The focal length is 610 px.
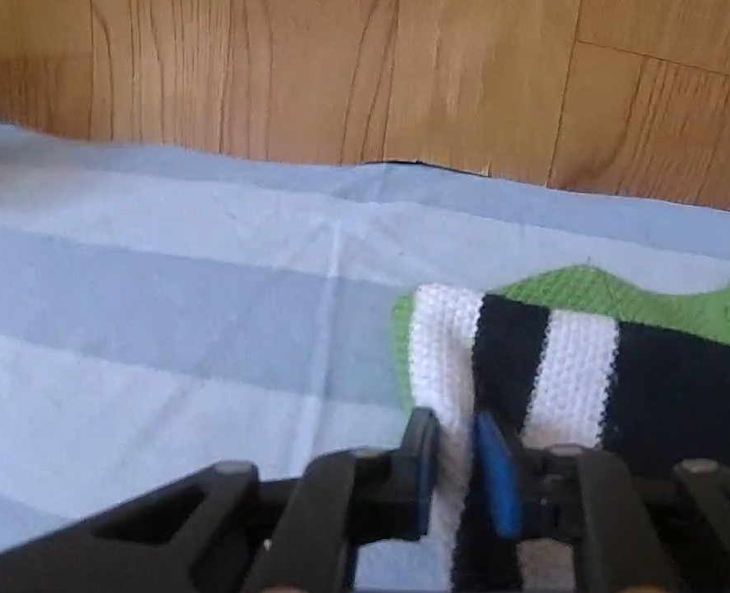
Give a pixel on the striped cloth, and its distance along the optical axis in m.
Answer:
(119, 291), 0.215 m

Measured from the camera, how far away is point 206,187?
0.277m

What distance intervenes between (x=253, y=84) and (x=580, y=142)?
167 millimetres

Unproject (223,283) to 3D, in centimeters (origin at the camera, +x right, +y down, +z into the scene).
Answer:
(-5.2, -0.4, 22.2)

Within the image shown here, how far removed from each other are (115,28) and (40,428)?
0.222 m

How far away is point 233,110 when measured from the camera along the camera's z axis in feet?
0.993

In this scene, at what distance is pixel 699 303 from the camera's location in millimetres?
211

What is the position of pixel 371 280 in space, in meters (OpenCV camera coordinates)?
(0.002, -0.006, 0.226)

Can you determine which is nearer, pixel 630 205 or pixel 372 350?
pixel 372 350

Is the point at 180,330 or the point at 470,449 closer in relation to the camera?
the point at 470,449

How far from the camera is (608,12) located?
24.2 cm

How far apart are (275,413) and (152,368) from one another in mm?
44

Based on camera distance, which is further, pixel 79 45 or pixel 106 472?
pixel 79 45

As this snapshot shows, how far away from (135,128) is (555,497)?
0.298 m

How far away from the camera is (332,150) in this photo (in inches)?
11.99

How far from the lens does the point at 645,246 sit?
25.6cm

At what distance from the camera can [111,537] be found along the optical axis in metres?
0.077

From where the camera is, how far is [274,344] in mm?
198
